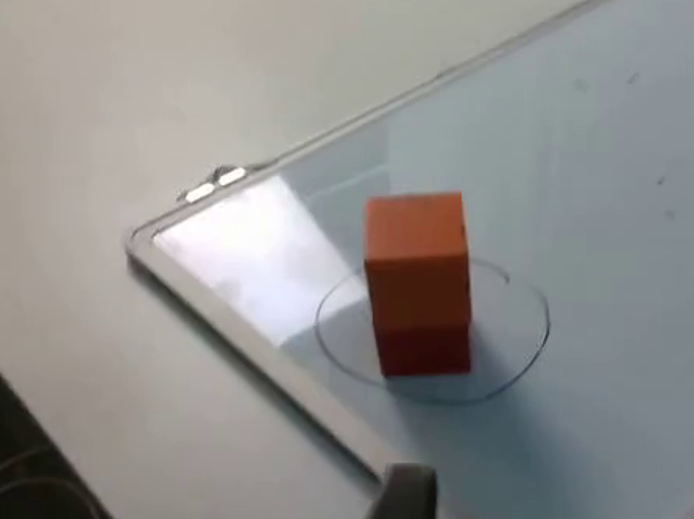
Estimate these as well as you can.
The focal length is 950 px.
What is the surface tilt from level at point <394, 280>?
86 degrees
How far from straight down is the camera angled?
50 degrees
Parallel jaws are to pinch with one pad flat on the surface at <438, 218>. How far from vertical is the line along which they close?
2 degrees
